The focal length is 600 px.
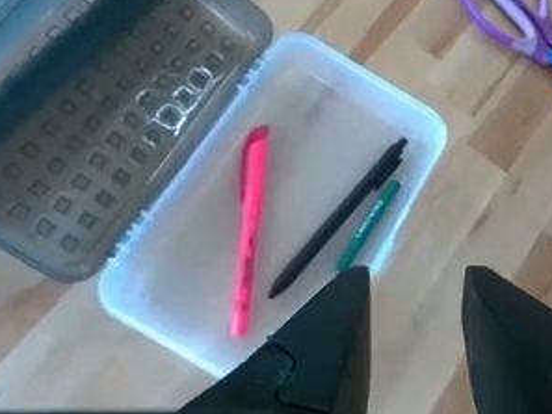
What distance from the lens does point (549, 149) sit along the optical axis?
1.434 ft

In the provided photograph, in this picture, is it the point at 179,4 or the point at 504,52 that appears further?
the point at 504,52

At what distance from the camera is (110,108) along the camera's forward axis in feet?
1.324

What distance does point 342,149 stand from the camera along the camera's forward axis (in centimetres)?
42.3

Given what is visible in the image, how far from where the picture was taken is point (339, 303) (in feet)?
0.287

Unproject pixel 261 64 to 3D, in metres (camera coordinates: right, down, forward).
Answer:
(-0.009, -0.094, 0.401)

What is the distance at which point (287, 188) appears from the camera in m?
0.413

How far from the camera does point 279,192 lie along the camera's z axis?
41.2 cm

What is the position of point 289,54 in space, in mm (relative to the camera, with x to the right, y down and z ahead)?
(10, -106, 419)

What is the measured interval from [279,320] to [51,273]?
13.7 cm

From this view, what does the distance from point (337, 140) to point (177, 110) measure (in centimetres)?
10.9

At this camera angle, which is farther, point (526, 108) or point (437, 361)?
point (526, 108)

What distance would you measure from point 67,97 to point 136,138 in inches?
1.88

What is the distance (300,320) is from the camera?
83mm

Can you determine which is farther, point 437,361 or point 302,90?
point 302,90

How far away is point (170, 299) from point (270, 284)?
0.203ft

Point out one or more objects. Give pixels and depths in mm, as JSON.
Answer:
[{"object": "pink marker", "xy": [249, 229], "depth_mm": 396}]

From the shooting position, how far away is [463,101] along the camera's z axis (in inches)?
17.52
